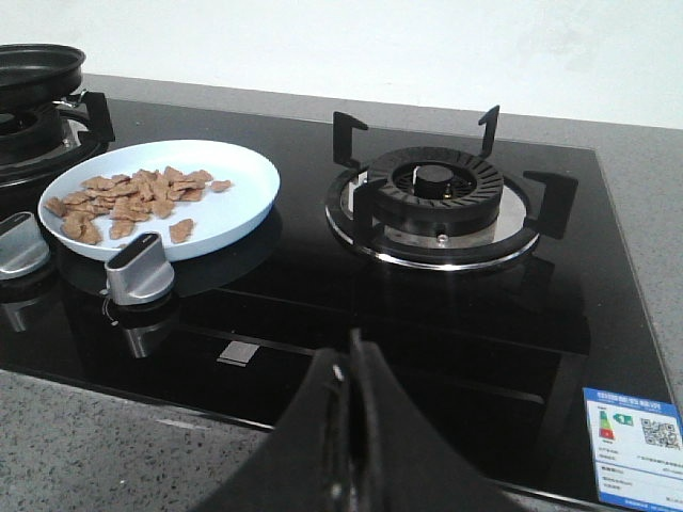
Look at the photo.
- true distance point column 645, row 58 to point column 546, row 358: 45.5 cm.
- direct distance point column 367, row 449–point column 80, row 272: 34.6 cm.
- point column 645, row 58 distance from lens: 59.3 cm.
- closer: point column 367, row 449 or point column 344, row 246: Point column 367, row 449.
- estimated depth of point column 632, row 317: 33.9 cm.
